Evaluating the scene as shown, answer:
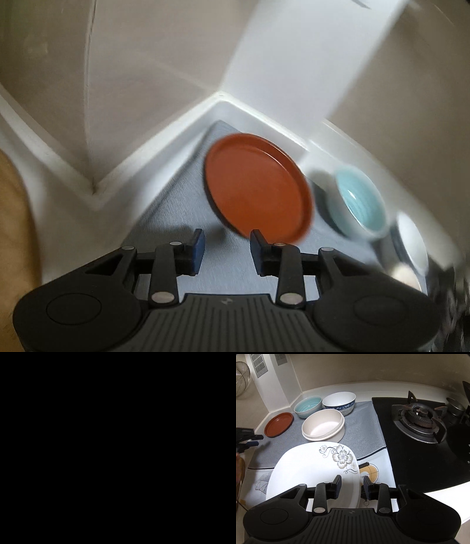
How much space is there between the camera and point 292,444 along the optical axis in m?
0.32

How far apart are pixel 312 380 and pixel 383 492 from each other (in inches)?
23.44

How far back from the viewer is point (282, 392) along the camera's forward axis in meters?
0.37

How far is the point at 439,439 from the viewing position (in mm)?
242

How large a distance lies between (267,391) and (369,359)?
19.39 inches

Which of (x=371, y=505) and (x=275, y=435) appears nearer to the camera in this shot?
(x=371, y=505)

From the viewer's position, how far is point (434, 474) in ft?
0.67

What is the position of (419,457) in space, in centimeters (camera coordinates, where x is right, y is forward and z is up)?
(16.3, 24.0, -2.0)

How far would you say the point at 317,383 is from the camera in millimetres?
484

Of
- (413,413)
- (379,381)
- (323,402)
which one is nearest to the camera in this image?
(413,413)

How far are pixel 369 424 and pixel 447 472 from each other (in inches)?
9.96

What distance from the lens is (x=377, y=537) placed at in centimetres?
3.6

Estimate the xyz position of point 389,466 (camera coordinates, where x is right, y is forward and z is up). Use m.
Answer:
(0.073, 0.212, -0.034)

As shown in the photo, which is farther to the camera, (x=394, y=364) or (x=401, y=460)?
(x=394, y=364)

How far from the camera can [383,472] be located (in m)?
0.21

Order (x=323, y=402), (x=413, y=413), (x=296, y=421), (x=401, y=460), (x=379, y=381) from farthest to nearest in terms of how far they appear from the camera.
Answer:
(x=379, y=381) → (x=296, y=421) → (x=323, y=402) → (x=413, y=413) → (x=401, y=460)

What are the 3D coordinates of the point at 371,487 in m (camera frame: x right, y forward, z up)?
(0.017, 0.097, -0.035)

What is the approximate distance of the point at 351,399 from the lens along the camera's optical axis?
1.202 ft

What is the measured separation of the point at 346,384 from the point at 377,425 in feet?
1.10

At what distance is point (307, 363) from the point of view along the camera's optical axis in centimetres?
38.9

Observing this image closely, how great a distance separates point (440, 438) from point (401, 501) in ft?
0.90

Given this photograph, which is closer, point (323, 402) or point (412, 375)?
point (323, 402)

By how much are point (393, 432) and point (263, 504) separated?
0.32 metres
